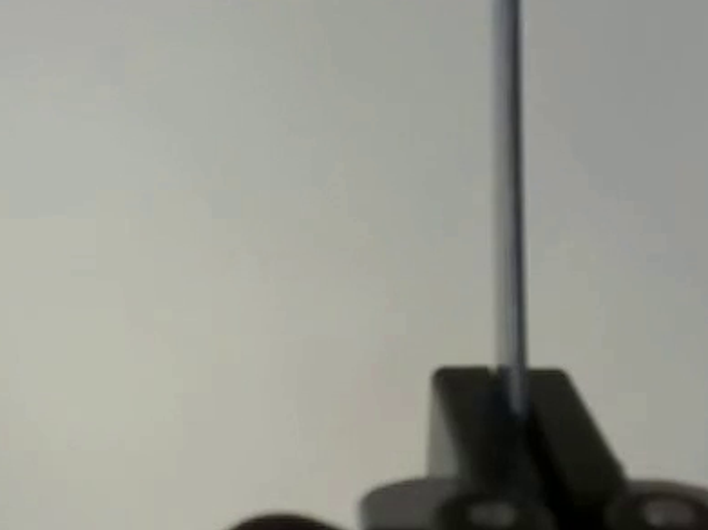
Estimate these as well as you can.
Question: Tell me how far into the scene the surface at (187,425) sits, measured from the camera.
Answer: 18.3 in.

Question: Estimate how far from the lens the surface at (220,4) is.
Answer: 18.2 in.

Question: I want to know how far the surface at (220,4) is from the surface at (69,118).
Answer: 2.7 in.

